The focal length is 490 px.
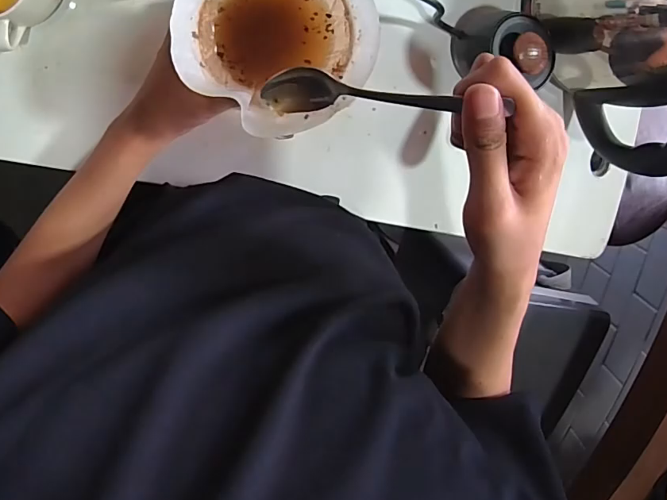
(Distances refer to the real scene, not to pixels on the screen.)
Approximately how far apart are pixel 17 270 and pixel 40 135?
0.170 meters

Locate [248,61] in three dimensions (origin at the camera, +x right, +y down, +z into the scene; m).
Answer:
(-0.050, -0.116, 0.284)

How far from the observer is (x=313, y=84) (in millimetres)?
250

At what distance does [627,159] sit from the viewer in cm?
40.0

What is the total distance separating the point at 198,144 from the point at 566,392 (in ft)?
2.486

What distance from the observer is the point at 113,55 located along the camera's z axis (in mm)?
401

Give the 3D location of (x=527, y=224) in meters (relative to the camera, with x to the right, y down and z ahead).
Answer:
(0.099, -0.011, 0.233)

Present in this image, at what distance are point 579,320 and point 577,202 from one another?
304mm

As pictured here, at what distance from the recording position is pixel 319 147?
46.6 centimetres

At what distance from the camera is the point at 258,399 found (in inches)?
8.46

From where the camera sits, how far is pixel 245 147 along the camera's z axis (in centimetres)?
45.4

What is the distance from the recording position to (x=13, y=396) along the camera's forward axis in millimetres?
174

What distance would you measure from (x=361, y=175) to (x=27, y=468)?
1.290 ft

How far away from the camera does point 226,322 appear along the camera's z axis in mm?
253

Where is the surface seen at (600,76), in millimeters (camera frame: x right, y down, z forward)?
(290, -169, 436)

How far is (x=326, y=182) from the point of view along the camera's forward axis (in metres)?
0.477
